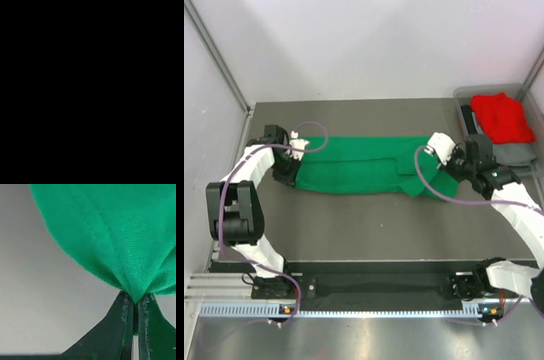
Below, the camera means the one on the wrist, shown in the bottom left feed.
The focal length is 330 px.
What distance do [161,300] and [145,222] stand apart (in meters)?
0.080

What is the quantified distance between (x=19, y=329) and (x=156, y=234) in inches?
5.19

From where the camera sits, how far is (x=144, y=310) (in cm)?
11.4

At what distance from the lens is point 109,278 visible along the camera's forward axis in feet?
0.495

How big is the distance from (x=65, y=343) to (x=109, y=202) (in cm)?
12.7

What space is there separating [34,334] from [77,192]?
0.397ft

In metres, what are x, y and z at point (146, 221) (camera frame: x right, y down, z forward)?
(0.027, -0.023, 0.148)

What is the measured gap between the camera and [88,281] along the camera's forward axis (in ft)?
0.682

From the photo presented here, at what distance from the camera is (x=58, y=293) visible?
21.5 cm

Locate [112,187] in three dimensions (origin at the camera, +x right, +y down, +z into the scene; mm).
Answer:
(12, -39, 152)

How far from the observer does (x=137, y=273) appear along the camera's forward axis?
140 mm

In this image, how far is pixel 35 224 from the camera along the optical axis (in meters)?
0.186

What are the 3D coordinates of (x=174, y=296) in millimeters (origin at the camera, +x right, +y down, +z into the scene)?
(56, 16, 210)

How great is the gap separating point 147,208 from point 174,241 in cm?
2.0

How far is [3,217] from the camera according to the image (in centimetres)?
18.5

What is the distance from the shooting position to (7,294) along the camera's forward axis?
0.219 metres

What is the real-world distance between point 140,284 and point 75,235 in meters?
0.040

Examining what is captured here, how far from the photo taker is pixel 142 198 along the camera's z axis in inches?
5.90
